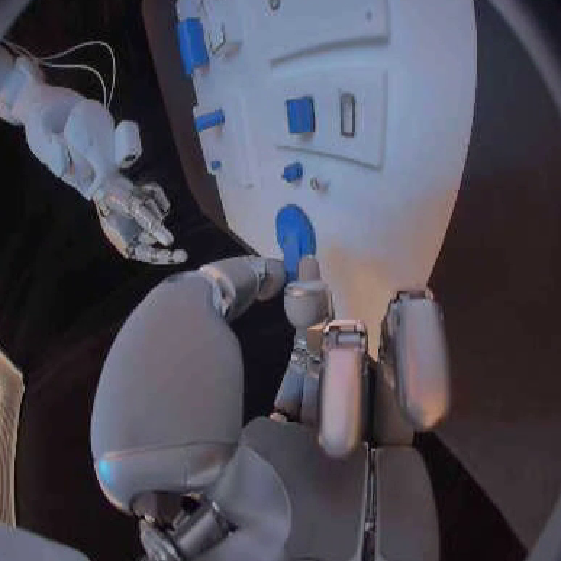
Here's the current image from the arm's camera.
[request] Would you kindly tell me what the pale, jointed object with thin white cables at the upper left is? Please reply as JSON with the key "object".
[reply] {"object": "robotic arm and hand"}
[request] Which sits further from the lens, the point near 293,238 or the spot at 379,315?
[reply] The point near 293,238
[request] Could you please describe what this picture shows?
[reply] A grey robotic hand reaches toward a blue piece on a pale board fitted with several blue parts, while another robotic hand is visible at the upper left against a dark background.
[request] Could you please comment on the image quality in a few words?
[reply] Dim and slightly blurry.
